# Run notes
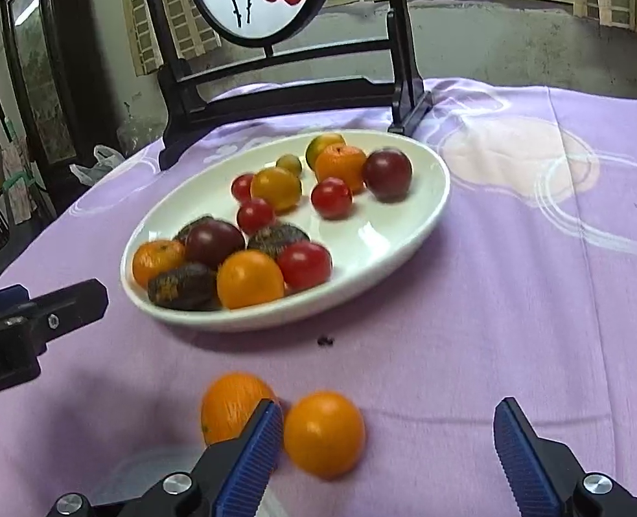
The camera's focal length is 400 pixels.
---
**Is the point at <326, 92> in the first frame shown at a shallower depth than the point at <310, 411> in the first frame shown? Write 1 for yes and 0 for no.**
0

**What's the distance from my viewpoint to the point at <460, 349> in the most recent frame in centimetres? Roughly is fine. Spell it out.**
Nineteen centimetres.

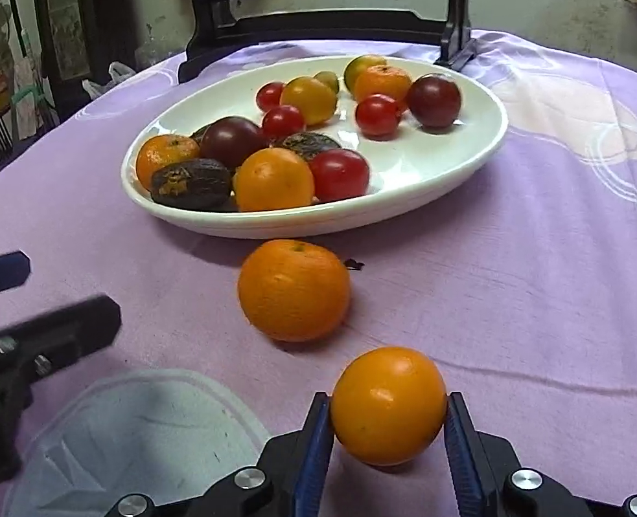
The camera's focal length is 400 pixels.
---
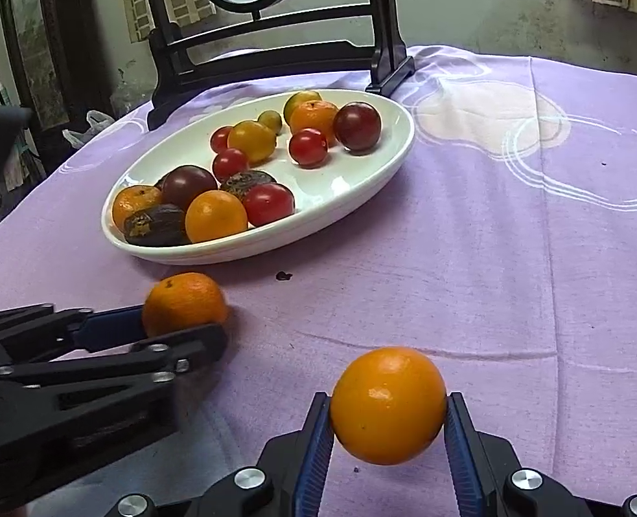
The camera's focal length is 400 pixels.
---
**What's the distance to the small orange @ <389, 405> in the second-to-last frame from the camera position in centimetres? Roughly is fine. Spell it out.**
Ten centimetres.

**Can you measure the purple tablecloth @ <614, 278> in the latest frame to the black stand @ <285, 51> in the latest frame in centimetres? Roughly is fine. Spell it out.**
Forty-six centimetres.

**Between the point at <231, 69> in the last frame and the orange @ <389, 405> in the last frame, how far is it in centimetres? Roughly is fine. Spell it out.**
Fifty-four centimetres.

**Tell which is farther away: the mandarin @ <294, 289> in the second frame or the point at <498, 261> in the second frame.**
The point at <498, 261> in the second frame.

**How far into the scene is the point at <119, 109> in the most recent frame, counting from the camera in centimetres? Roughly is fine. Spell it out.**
One hundred forty-one centimetres.

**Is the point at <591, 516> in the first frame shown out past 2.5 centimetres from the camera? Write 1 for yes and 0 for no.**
1

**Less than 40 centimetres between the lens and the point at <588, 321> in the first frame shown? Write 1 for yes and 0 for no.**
1

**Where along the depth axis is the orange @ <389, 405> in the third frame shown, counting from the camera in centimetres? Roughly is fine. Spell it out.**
Ten centimetres.

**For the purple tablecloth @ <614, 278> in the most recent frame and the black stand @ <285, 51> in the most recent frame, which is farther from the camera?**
The black stand.

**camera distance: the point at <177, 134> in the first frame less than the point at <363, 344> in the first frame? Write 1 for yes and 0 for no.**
0

